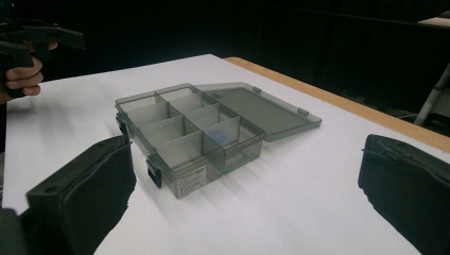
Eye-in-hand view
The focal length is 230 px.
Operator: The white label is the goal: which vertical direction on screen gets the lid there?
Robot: down
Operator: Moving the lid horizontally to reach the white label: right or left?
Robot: left
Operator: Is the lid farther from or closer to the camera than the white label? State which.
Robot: farther
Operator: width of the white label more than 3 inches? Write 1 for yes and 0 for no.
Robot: 0
